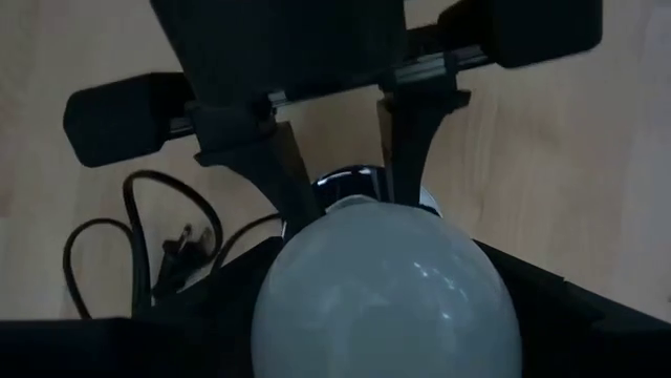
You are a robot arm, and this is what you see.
Determine whether the spot at (497,118) or the bulb at (388,294) is closer to the camera.
the bulb at (388,294)
Out of the spot at (646,33) and the spot at (232,122), which one is the farther away?
the spot at (646,33)
How far is the spot at (444,150) from where the picture was taken? (Unit: millimetres)
about 213 millimetres
the spot at (463,255) further from lens than the spot at (646,216)
Return a boolean.
false
Are the camera and the spot at (342,311) separated by more than 140 millimetres? Return a boolean.
false
how far the bulb at (388,294) from the spot at (342,311)
(Unit: millimetres)
about 10 millimetres
